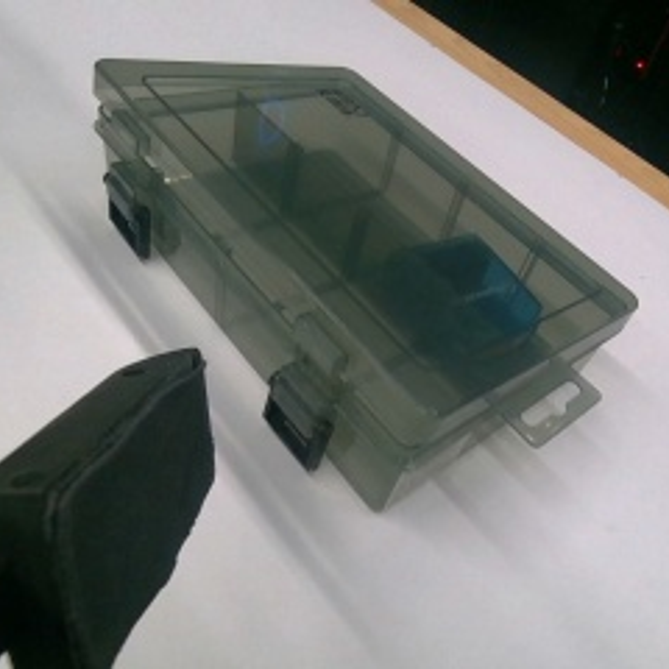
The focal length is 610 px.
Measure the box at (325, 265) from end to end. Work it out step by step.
Real span: about 21.7 cm
Opposite edges: (93, 79), (546, 441)
Span in pixels = sqrt((546 - 93)^2 + (441 - 79)^2) = 580 px
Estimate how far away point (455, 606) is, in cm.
18.9
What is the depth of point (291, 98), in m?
0.301
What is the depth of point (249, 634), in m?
0.166
